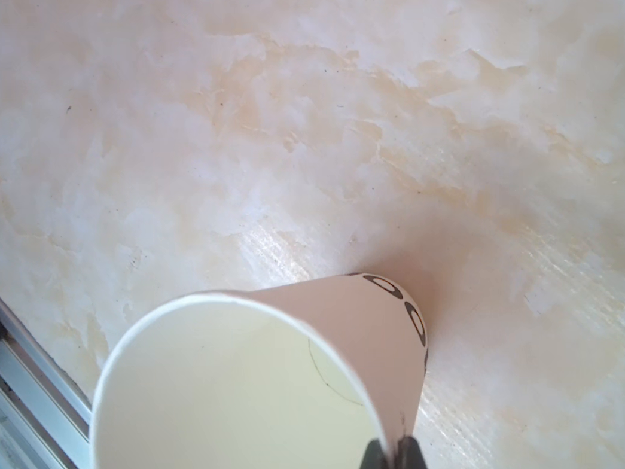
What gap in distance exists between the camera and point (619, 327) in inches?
6.17

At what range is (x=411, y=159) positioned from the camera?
19.1 centimetres

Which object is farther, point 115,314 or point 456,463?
point 115,314

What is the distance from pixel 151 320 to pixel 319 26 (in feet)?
0.516

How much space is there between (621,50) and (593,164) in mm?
46

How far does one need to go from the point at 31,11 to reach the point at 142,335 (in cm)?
25.9

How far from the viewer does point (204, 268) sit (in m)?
0.248

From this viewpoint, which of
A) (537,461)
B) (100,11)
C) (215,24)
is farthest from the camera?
(100,11)

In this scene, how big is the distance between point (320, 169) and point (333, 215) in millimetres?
23

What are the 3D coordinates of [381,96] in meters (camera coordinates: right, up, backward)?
(0.036, 0.064, -0.195)

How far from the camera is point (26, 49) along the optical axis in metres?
0.289

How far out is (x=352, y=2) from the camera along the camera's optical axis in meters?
0.197

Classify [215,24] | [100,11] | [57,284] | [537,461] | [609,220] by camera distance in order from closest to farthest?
[609,220] < [537,461] < [215,24] < [100,11] < [57,284]

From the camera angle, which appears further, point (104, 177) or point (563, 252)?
point (104, 177)

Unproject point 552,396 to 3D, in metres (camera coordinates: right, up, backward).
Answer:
(0.113, -0.072, -0.171)

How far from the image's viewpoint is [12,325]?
316 millimetres

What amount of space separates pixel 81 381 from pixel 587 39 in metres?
0.341

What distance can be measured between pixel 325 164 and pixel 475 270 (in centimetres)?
9.1

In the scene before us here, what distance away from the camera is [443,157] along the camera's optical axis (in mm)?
184

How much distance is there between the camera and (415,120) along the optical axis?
189mm

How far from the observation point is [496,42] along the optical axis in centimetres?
17.0

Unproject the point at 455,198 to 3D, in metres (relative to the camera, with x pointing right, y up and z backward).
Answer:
(0.069, 0.016, -0.183)

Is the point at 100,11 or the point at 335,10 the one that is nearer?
the point at 335,10
